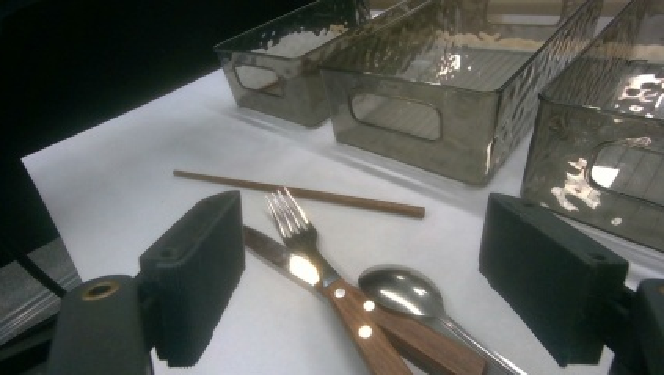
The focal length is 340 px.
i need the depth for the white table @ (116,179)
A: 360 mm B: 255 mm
A
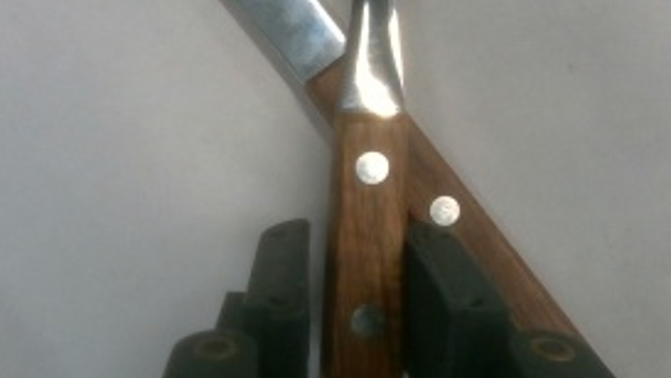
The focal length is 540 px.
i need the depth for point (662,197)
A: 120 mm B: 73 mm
A
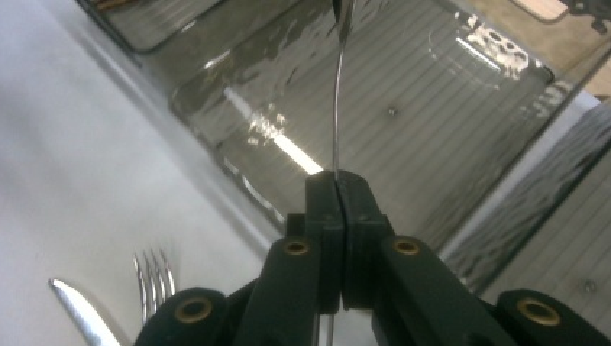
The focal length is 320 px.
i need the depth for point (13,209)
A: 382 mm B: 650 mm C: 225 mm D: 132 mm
C
